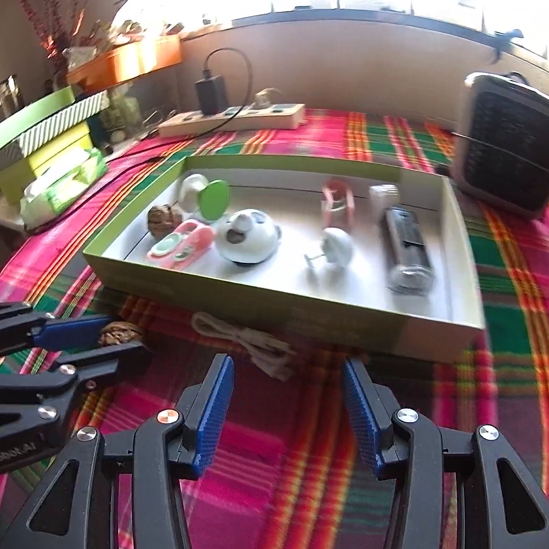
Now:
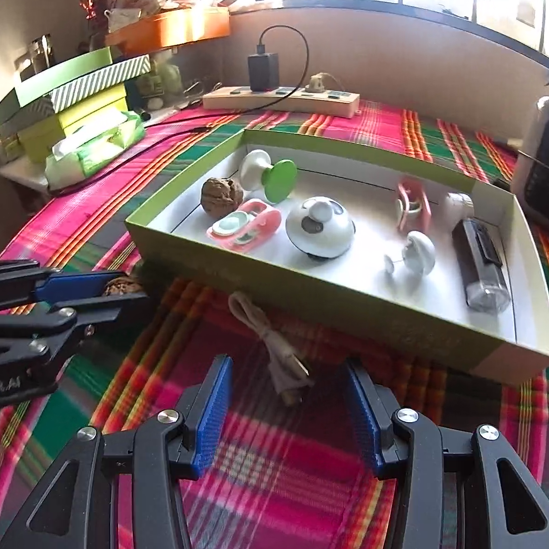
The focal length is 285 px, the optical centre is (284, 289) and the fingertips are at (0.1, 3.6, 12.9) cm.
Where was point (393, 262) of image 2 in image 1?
[310, 259]
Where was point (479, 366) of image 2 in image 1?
[399, 346]
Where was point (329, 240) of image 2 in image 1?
[252, 247]
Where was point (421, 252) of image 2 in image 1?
[334, 246]
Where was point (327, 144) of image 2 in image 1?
[259, 159]
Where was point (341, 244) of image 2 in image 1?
[265, 249]
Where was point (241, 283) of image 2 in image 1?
[179, 296]
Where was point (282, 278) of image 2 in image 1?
[212, 288]
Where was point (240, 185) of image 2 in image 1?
[179, 209]
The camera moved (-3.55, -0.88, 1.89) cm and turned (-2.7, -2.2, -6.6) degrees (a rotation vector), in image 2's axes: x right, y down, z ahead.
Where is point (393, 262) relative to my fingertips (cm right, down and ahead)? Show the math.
Same point in image 1: (310, 259)
Lens distortion: small
Without the rotation = (310, 259) rotated by (2.7, 2.2, 6.6) degrees = (325, 249)
Disparity in x = 325 − 393 = -68 px
Pixels from centre = 325 − 284 = 41 px
Depth = (focal length × move right − pixels from centre × move ahead) ÷ disparity = (285 × (-3.55) − 41 × 1.89) ÷ (-68) = (-1011.75 − 77.49) ÷ (-68) = -1089.24 ÷ (-68) = 16.0 cm
Right of the camera ≈ 6.5 cm
Down from the camera ≈ -1.6 cm
From the fingertips = (right, down, depth) − fingertips = (6.5, -1.6, 16.0) − (0.1, 3.6, 12.9) = (6.4, -5.2, 3.1) cm
Would closing now pinch that exact spot? no
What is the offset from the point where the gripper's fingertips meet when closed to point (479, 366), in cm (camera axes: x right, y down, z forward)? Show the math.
Same point in image 1: (399, 346)
Lens distortion: too large to triangulate
Estimated depth ≈ 11.0 cm
Right of the camera ≈ 9.4 cm
Down from the camera ≈ 3.7 cm
From the fingertips = (right, down, depth) − fingertips = (9.4, 3.7, 11.0) − (0.1, 3.6, 12.9) = (9.3, 0.1, -1.9) cm
Would closing now pinch that exact spot? no
